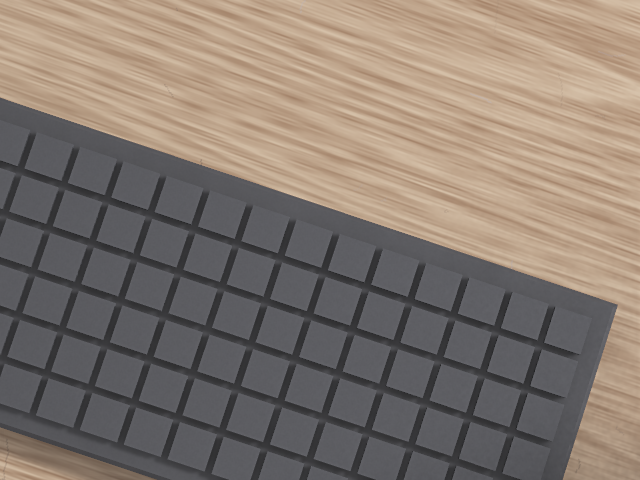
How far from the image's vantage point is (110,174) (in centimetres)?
82.3

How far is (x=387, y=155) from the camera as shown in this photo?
84.6 centimetres

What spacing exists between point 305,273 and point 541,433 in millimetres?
118

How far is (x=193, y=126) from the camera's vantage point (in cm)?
84.3

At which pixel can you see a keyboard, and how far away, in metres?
(266, 328), 0.820 metres

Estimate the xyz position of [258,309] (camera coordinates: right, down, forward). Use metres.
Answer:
(-0.025, 0.029, 0.820)

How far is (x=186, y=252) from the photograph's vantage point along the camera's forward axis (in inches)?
32.45

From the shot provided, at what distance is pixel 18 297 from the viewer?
2.679 ft

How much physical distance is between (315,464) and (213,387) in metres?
0.053

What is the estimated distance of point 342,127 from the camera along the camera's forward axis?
84.6 centimetres

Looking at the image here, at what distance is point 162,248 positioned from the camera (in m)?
0.821

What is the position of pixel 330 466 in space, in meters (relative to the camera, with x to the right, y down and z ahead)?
(0.004, 0.094, 0.818)

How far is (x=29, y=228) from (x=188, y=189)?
0.222 feet

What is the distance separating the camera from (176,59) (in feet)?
2.774

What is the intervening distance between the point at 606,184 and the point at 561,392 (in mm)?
94
